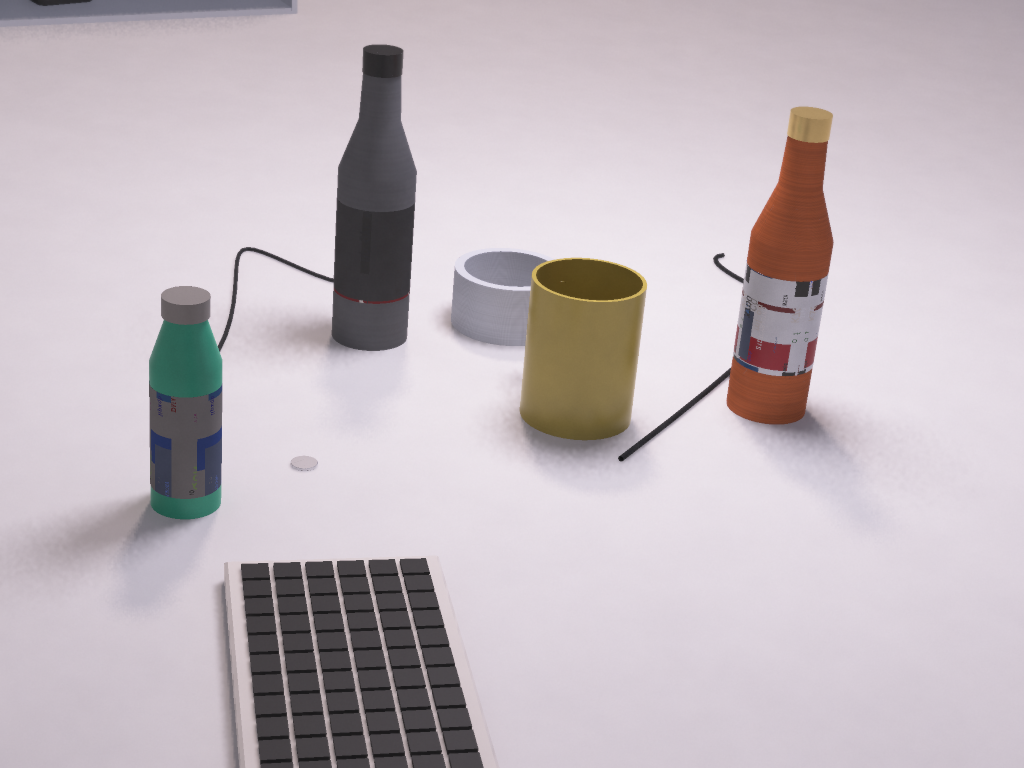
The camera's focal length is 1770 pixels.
Q: What's the distance to the bottle seen at (375, 214) from the camera position?
A: The estimated depth of the bottle seen at (375, 214) from the camera is 4.4 feet.
Q: Depth to the mug seen at (582, 348), please.
A: The camera sees the mug seen at (582, 348) at a depth of 4.1 feet.
Q: I'd like to know which is nearer the camera: the spot at pixel (229, 321) or the coin seen at (304, 463).
A: Looking at the spot at pixel (229, 321) and the coin seen at (304, 463), what sits nearer the lens is the coin seen at (304, 463).
Q: What's the distance from my viewpoint to the spot at pixel (415, 156)?
A: The camera's distance to the spot at pixel (415, 156) comes out to 6.0 feet.
Q: When you look at this picture and think about how far things are from the camera, which would you say is nearer, the spot at pixel (888, 230) or the spot at pixel (359, 197)?
A: In the depth comparison of the spot at pixel (888, 230) and the spot at pixel (359, 197), the closer one is the spot at pixel (359, 197).
